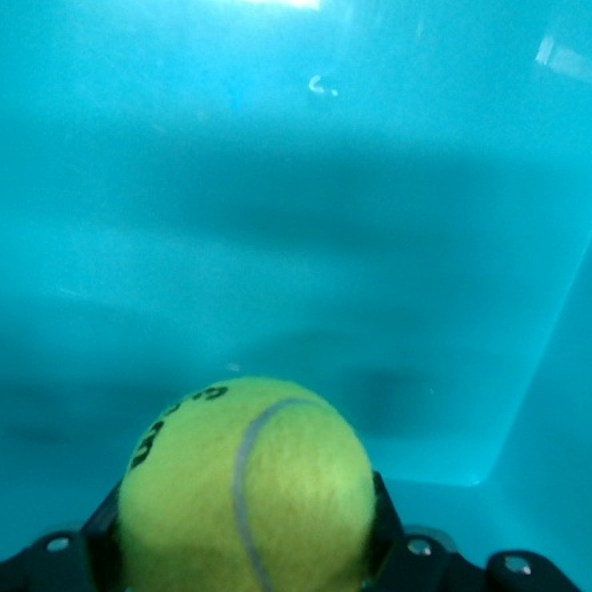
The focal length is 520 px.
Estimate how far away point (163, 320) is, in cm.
20.2
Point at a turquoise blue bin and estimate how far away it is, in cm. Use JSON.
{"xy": [423, 204], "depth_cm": 19.2}
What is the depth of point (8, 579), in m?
0.11
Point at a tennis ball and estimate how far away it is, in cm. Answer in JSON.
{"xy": [248, 498], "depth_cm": 10.6}
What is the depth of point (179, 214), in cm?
18.6
